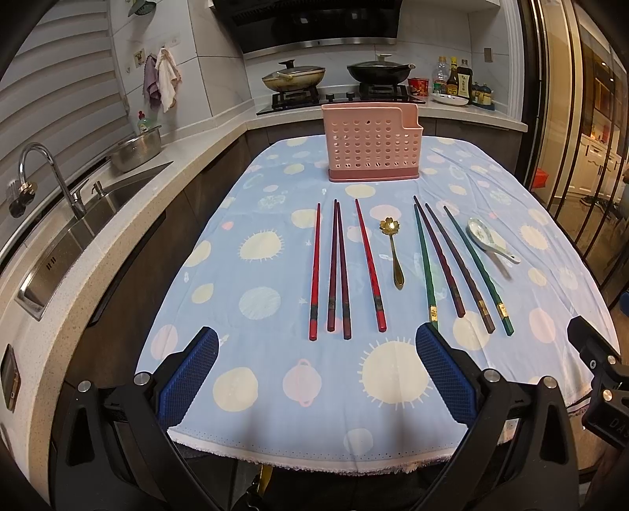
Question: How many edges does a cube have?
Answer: Twelve edges

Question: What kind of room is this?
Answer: A kitchen

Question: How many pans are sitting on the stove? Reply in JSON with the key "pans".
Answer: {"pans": 2}

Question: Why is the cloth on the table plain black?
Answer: The cloth isn't plain black; it is light blue with a pattern of pale dots and shapes.

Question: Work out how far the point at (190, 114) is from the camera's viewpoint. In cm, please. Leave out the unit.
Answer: 83.4

